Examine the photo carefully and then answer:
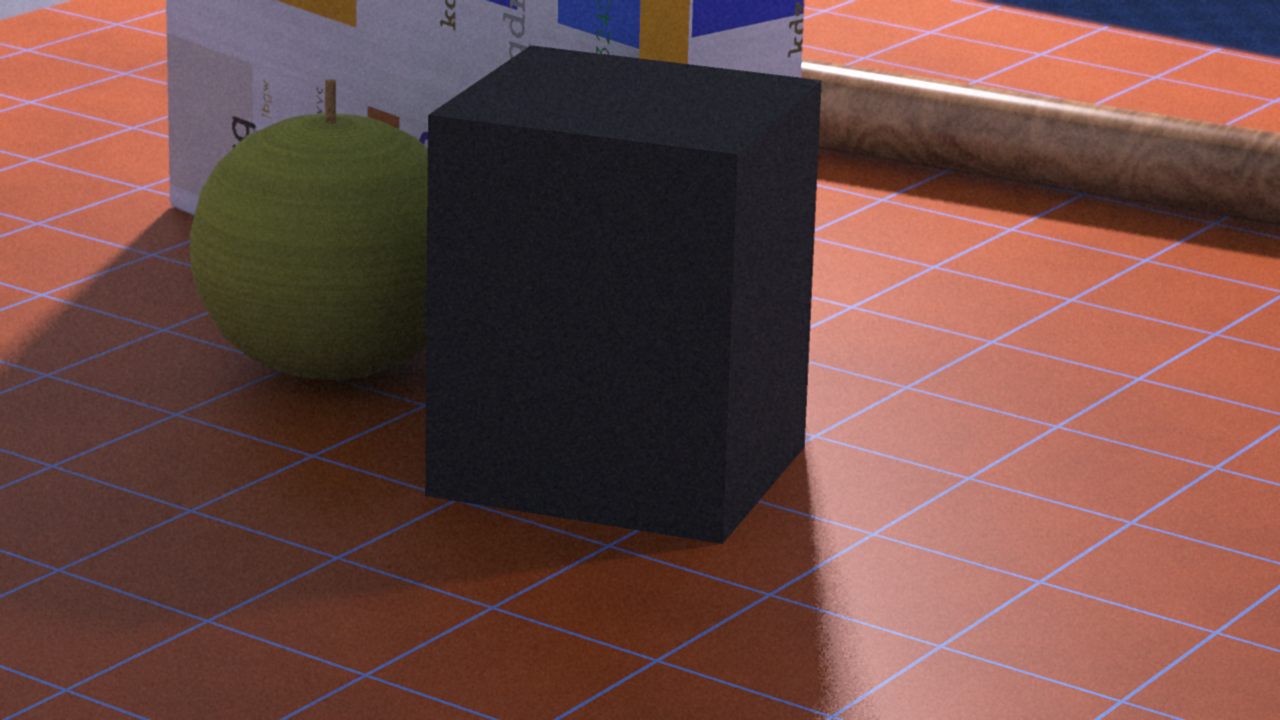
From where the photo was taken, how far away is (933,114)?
1.018 meters

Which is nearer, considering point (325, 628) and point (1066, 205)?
point (325, 628)

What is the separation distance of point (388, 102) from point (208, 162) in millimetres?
84

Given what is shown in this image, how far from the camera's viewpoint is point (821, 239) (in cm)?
97.0

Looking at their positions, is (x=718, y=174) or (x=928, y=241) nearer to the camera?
(x=718, y=174)

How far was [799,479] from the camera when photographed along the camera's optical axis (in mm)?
809

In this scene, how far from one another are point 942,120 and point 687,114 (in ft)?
0.849

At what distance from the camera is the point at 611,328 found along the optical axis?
765 mm

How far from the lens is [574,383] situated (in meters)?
0.773

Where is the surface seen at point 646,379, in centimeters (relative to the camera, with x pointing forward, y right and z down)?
(76.7, 0.1, 0.4)

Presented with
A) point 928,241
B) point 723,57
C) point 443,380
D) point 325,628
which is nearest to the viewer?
point 325,628

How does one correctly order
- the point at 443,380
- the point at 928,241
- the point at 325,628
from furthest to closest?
1. the point at 928,241
2. the point at 443,380
3. the point at 325,628

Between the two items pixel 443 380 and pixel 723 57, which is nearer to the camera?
pixel 443 380

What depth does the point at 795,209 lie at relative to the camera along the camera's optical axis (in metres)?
0.791

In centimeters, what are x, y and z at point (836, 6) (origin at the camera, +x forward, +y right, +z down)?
(120.3, 6.6, -11.8)

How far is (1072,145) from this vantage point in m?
1.000

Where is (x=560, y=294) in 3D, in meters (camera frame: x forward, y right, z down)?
(0.767, -0.017, -0.014)

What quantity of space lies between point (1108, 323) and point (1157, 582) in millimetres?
163

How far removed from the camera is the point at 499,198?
0.764 meters

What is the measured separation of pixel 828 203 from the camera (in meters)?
1.000

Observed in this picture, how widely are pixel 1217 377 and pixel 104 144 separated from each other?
0.339 m

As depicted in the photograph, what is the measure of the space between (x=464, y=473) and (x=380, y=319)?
0.060 m
